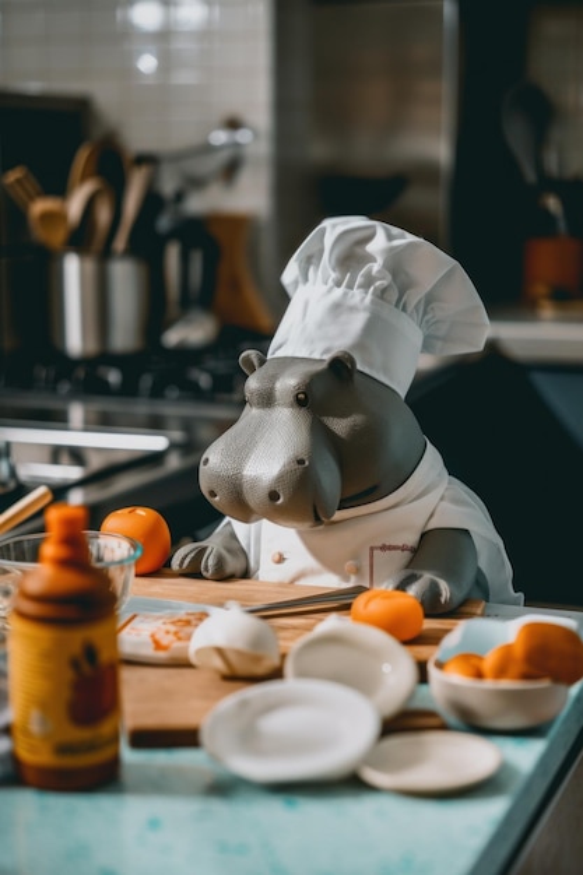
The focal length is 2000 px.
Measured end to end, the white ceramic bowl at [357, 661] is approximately 0.3 ft.
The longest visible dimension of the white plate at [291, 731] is 0.4 ft.
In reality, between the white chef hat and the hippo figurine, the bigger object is the hippo figurine.
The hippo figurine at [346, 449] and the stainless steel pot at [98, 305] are 5.1 ft apart.
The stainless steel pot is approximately 0.6 ft in width.
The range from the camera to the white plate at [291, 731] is 4.9 ft.
